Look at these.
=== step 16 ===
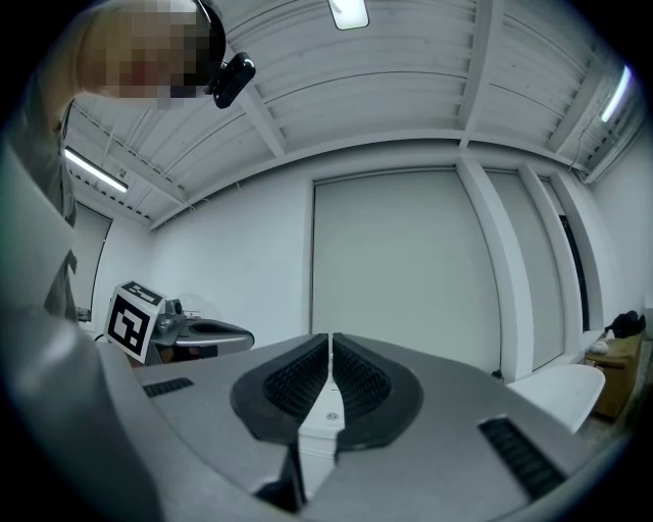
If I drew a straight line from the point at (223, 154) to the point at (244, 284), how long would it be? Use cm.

Just about 142 cm.

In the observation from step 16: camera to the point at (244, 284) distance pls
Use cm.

Estimated at 115 cm.

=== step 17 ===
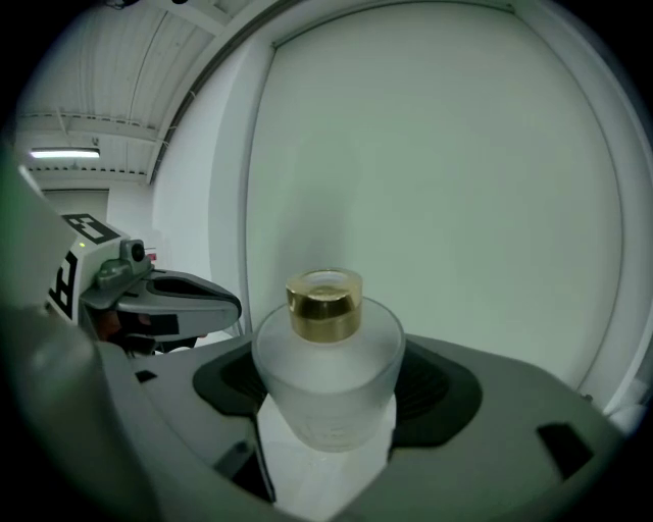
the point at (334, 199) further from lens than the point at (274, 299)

no

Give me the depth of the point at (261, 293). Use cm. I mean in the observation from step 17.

Close to 56 cm.

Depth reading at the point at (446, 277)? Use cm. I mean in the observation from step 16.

The camera is 96 cm from the point at (446, 277).

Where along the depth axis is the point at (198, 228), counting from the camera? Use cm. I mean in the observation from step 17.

49 cm, roughly.

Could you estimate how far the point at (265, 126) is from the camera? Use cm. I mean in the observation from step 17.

I'd say 49 cm.

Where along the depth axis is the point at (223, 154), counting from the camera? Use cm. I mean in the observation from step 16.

128 cm.

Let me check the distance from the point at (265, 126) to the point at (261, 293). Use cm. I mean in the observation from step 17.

Estimated: 68 cm.

